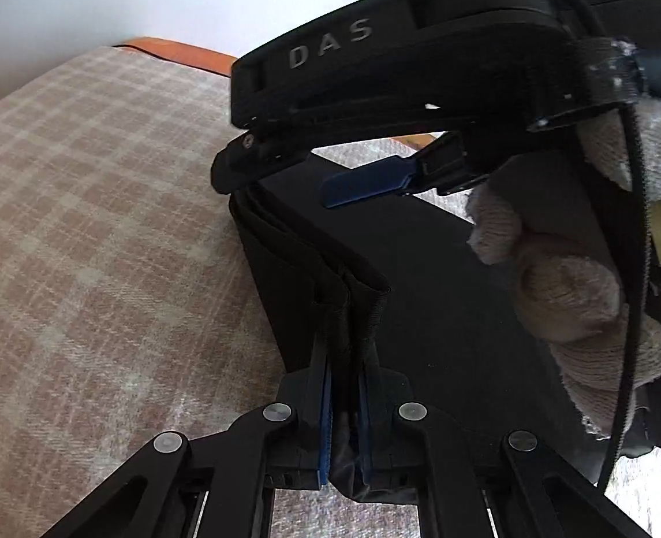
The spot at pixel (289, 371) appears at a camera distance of 16.0 cm.
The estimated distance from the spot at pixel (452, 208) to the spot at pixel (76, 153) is 32.5 cm.
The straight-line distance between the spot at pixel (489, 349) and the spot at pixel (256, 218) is 16.5 cm.
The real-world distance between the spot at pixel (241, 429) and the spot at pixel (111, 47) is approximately 46.5 cm.
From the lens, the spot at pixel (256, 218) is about 19.1 cm away.
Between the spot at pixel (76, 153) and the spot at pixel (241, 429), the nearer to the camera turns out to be the spot at pixel (241, 429).
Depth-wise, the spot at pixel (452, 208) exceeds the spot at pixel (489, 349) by 11.2 cm.
